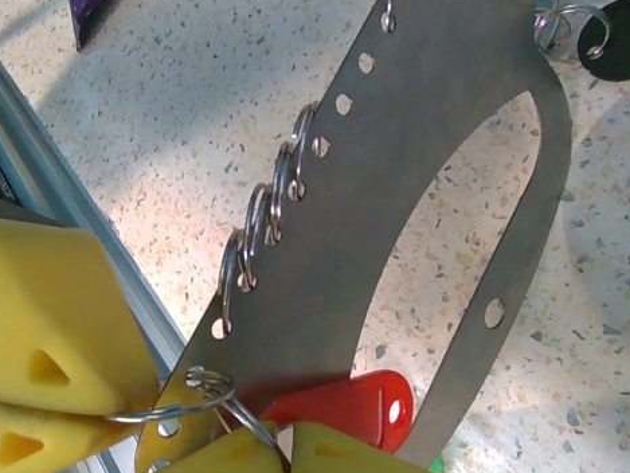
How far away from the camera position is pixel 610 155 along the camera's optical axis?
14.6cm

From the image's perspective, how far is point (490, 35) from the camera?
0.131 meters

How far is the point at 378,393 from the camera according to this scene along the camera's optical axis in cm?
12.1

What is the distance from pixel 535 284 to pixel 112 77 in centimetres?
23.3

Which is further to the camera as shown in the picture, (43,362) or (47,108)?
(47,108)

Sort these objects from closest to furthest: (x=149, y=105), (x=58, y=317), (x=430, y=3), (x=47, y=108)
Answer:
(x=58, y=317), (x=430, y=3), (x=149, y=105), (x=47, y=108)

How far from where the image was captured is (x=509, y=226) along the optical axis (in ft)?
0.504

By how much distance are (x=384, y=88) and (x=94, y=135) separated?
21.9 cm

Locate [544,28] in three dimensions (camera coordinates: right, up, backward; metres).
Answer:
(0.063, 0.057, -0.150)

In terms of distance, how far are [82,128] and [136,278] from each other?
0.322ft

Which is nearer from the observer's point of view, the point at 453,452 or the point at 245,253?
the point at 245,253

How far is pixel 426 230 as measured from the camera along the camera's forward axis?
171mm

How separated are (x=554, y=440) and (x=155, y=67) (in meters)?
0.230

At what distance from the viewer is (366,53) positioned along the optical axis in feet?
0.346

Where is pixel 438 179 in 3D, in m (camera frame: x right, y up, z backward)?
(0.039, 0.018, -0.171)

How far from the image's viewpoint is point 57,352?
2.83 inches

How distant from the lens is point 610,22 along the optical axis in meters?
0.145

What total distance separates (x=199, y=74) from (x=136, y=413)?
191 millimetres

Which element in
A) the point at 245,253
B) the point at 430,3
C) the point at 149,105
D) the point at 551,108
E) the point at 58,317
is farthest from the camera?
the point at 149,105

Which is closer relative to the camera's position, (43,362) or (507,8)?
(43,362)

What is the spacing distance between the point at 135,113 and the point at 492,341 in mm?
201

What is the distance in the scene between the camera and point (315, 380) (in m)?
0.108

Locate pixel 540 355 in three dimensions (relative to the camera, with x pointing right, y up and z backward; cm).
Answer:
(6.3, -3.3, -14.9)
